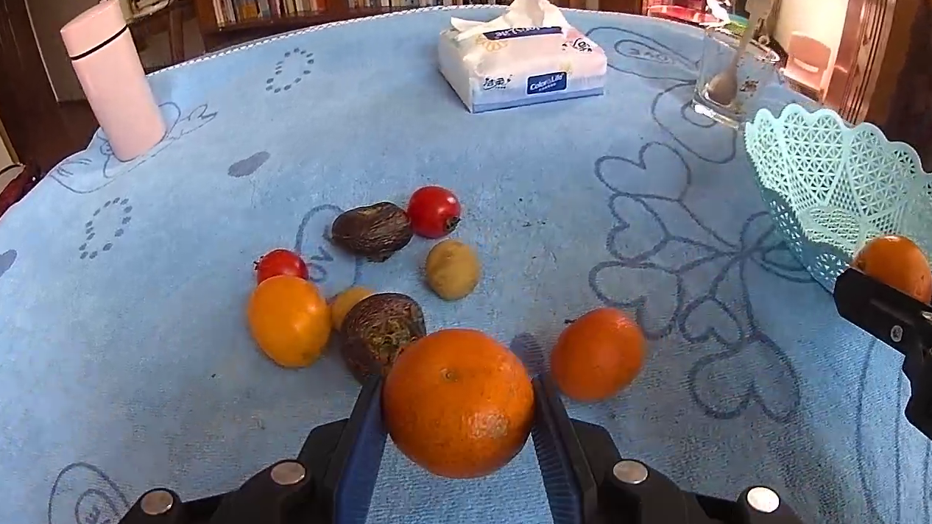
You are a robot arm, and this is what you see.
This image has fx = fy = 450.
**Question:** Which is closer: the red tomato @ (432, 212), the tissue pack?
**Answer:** The red tomato.

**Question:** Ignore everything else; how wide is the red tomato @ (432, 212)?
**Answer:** 28 mm.

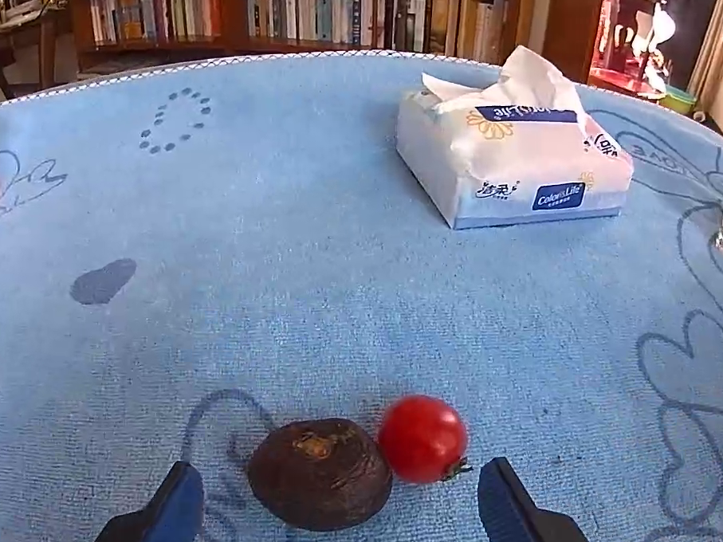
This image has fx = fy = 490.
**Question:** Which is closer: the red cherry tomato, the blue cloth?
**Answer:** The red cherry tomato.

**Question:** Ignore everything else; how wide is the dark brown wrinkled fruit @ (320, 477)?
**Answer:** 38 mm.

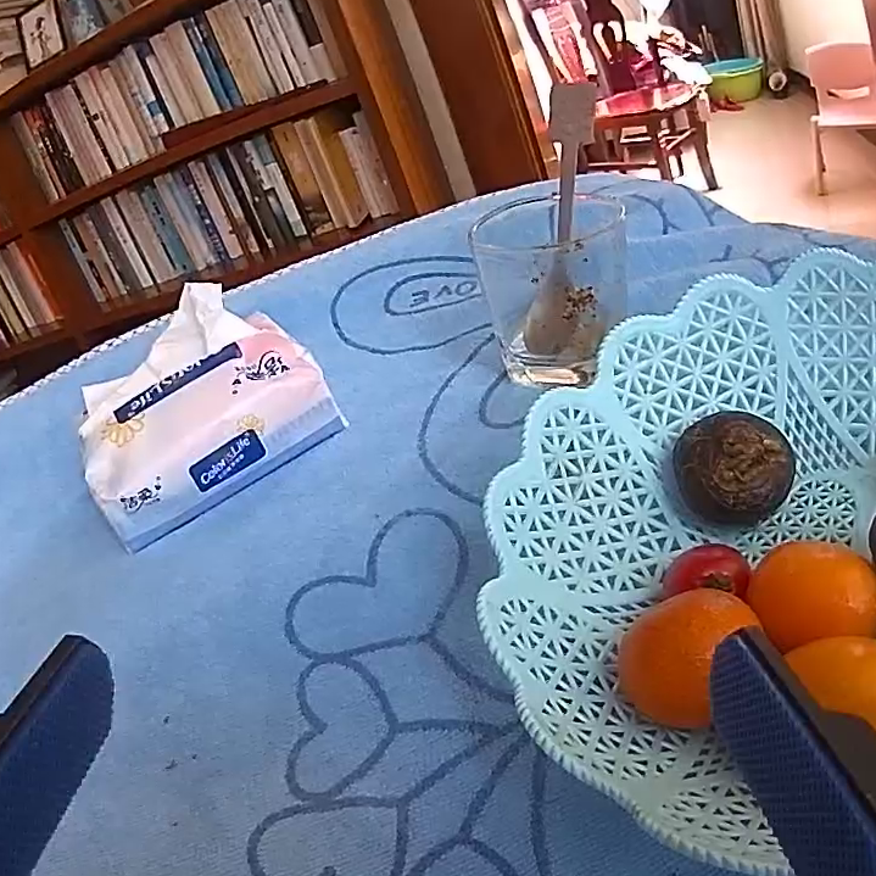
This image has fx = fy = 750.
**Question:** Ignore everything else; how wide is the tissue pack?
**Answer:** 121 mm.

